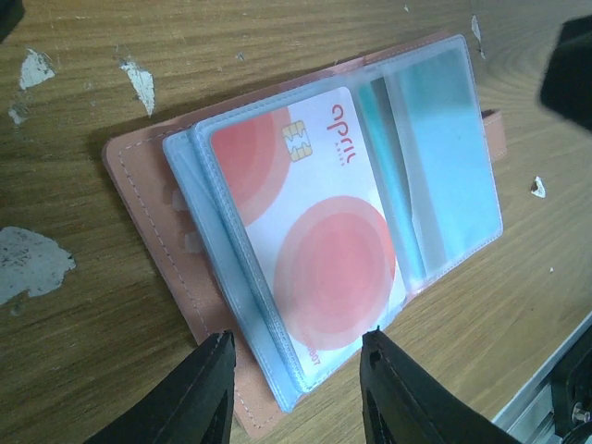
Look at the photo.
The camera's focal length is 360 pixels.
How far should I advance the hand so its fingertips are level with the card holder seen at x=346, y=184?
about 1.9 inches
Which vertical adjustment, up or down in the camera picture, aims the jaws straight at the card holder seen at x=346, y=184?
up
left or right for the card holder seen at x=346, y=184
right
